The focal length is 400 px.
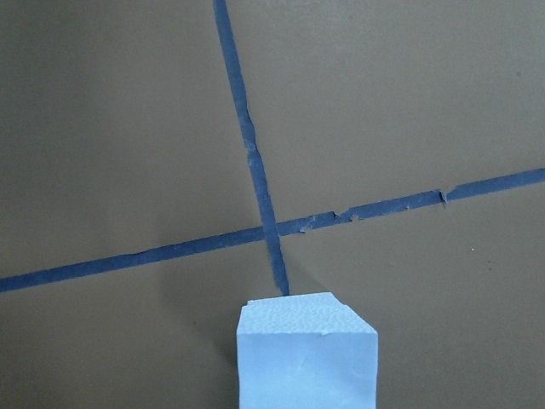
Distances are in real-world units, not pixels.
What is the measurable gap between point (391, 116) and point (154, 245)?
0.631ft

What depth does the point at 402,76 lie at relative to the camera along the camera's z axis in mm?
285

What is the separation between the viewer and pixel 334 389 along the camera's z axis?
18.5cm

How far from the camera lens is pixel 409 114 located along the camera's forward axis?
285mm

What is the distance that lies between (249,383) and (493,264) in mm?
202

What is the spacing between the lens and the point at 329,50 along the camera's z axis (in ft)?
0.932

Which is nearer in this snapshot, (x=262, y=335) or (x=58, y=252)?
(x=262, y=335)

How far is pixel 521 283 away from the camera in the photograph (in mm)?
285

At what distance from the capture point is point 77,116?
280 millimetres

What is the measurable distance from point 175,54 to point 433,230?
0.222 metres

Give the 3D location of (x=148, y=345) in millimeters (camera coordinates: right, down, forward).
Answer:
(-87, 98, 279)

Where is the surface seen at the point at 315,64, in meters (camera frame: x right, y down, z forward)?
(0.030, -0.102, 0.284)

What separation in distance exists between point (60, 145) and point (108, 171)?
38 millimetres

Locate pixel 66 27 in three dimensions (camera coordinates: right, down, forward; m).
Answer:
(-0.146, -0.127, 0.280)

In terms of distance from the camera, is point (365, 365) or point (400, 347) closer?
point (365, 365)

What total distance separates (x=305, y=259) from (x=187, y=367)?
0.113 metres

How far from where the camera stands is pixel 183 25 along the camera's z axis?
0.282 meters

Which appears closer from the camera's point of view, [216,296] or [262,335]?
[262,335]

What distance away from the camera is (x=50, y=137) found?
0.915ft

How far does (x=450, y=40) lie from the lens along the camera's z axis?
0.939ft

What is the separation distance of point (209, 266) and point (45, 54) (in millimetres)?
190
